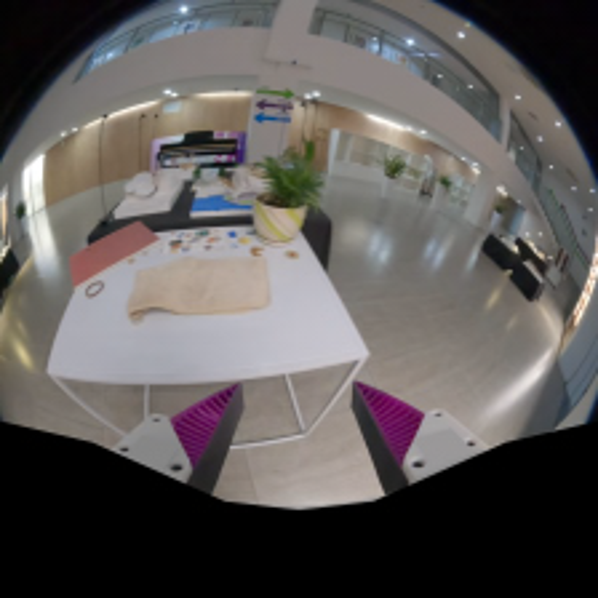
In the real scene, the spot at (276,166) and the spot at (388,311) are separated by 1.611 meters, point to point.
The estimated depth of the spot at (276,166) from the camera is 0.633 meters.
The actual distance between the spot at (236,198) and the spot at (369,220) is close to 2.976 meters.
The camera sees the spot at (473,212) at a depth of 5.649 meters.
